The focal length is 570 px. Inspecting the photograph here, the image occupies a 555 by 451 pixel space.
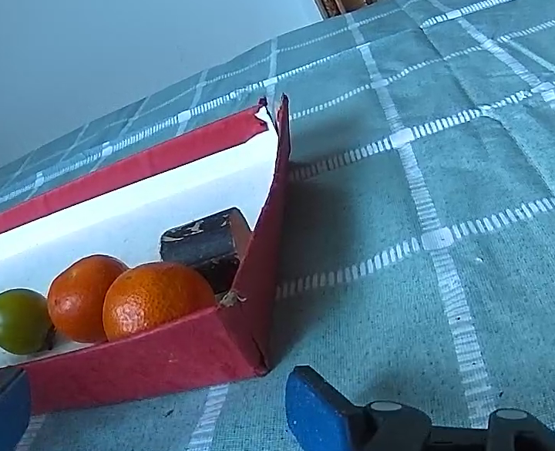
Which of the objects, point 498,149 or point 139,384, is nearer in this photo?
point 139,384

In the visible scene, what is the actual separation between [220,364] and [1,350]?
0.157m

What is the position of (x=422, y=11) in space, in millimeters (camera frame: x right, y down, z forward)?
(146, -203, 521)

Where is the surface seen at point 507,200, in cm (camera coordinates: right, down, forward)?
(9.8, -1.1, 23.0)

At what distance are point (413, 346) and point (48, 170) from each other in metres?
0.532

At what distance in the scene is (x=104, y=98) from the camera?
35.67 inches

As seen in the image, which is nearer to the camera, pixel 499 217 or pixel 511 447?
pixel 511 447

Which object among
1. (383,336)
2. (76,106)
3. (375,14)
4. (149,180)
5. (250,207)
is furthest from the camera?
(76,106)

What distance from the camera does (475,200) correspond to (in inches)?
9.45

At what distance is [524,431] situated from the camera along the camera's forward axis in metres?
0.085

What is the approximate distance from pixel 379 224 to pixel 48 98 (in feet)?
2.589

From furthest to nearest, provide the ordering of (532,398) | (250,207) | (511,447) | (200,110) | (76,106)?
(76,106) → (200,110) → (250,207) → (532,398) → (511,447)

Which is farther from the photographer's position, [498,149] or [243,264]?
[498,149]

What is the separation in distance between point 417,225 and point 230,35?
0.738 metres

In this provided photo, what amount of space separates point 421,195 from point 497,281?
0.078 meters

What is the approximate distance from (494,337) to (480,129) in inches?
5.83

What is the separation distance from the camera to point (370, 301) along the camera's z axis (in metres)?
0.215

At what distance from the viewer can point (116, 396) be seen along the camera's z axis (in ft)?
0.701

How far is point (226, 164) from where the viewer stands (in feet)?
1.189

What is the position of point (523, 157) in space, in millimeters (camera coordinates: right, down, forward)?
(116, -31, 251)

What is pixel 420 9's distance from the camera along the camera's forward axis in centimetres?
53.1

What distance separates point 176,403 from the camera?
8.21 inches

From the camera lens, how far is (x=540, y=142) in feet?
0.830
